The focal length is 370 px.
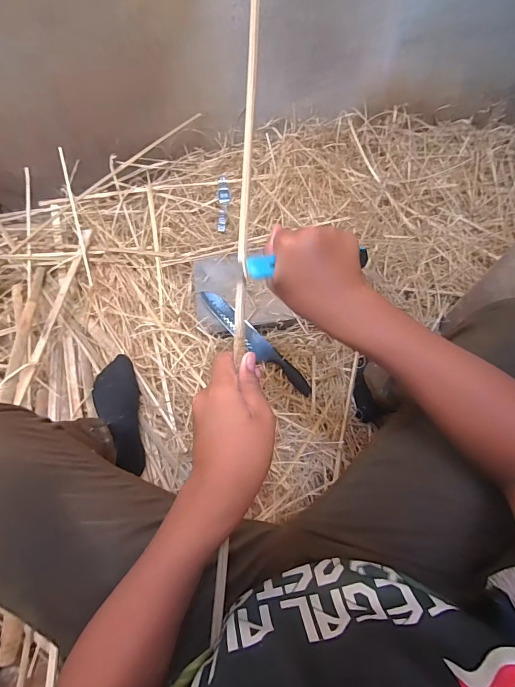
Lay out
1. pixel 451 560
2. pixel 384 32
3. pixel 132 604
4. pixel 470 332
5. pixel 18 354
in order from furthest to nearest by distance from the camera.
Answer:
pixel 384 32 > pixel 18 354 > pixel 470 332 > pixel 451 560 > pixel 132 604

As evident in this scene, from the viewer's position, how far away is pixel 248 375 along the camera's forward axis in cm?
34.6

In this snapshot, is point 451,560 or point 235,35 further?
point 235,35

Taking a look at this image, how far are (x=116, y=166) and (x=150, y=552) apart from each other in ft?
2.999

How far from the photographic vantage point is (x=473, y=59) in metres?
0.889

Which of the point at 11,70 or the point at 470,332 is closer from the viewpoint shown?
the point at 470,332

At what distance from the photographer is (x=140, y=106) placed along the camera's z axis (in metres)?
0.889

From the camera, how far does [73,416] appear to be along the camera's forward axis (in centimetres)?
76.6

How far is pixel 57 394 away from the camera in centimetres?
78.2

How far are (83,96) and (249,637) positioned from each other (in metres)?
1.028

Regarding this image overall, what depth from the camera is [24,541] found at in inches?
12.58

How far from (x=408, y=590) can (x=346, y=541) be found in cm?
9.9

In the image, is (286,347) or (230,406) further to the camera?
(286,347)

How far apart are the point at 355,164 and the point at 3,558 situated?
1051mm

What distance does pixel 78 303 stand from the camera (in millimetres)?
855

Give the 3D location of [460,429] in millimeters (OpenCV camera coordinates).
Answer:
(175, 74, 322)

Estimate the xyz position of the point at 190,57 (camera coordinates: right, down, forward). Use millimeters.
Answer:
(-145, -620, 808)

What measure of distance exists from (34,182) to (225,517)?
101.0 cm

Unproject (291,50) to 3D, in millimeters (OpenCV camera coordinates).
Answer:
(73, -635, 808)

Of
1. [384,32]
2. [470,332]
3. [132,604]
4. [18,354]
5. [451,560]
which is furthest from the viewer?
[384,32]

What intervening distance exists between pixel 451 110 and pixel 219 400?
43.10 inches

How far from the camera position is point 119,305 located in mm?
867

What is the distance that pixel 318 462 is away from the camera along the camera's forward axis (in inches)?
28.26
